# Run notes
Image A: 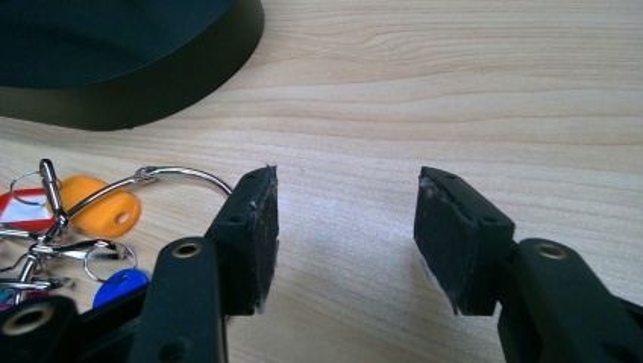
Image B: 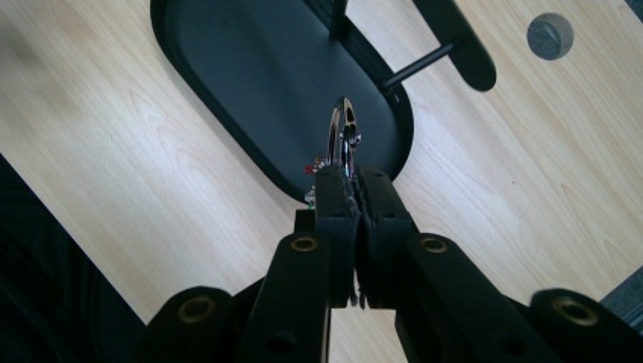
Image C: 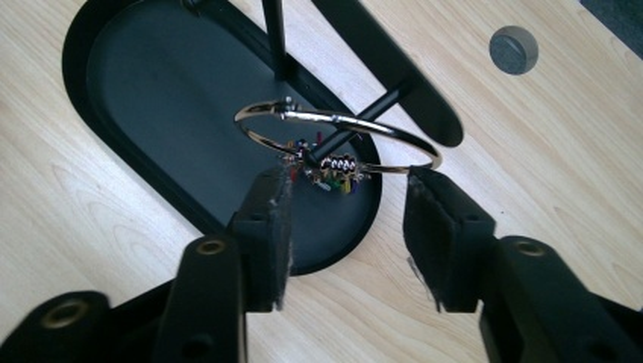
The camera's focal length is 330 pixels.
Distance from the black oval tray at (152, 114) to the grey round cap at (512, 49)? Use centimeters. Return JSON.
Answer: {"result_cm": 34.6}
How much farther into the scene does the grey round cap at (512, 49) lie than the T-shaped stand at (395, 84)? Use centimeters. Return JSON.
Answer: {"result_cm": 20.4}
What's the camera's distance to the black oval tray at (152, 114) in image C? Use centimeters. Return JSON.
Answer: {"result_cm": 29.1}
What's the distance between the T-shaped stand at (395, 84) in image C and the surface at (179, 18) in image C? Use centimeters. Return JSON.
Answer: {"result_cm": 26.5}
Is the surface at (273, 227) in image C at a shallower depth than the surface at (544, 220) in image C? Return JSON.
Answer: {"result": true}
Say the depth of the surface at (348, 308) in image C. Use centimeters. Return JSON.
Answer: {"result_cm": 29.1}
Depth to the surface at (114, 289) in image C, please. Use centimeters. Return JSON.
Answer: {"result_cm": 28.0}
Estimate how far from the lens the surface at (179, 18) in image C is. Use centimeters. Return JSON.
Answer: {"result_cm": 29.8}
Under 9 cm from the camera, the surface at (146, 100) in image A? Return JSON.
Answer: {"result": false}
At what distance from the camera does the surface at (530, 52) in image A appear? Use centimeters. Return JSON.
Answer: {"result_cm": 15.9}
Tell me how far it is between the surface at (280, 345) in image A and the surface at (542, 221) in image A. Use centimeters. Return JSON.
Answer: {"result_cm": 9.9}
